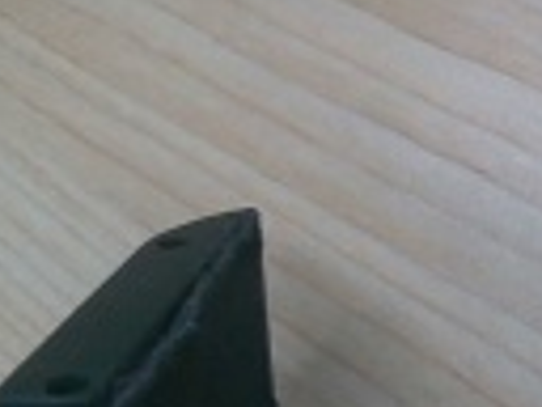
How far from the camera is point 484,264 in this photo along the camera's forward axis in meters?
0.112

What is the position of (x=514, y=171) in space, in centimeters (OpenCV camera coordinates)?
(3.2, -0.4, 11.7)

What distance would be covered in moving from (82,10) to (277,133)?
0.125 ft

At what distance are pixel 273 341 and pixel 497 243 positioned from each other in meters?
0.030

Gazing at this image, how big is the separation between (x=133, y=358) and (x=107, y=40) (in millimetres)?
83

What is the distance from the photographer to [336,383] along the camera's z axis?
0.109 meters

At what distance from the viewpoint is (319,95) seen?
130mm

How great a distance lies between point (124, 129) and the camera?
134mm

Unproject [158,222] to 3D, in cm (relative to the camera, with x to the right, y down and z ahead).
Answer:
(-1.3, 0.2, 12.6)

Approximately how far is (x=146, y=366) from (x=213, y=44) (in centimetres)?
7.8

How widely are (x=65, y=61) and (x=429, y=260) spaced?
0.202ft

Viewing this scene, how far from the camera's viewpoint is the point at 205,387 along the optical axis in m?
0.077

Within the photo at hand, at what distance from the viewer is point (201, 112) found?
0.435 ft

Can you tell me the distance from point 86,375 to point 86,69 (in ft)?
0.267

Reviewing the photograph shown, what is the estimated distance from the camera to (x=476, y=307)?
0.360ft

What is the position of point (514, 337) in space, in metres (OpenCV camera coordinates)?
(0.029, 0.016, 0.107)

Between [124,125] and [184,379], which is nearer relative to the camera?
[184,379]

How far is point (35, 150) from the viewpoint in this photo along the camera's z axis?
0.135m

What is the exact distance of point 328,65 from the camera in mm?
132
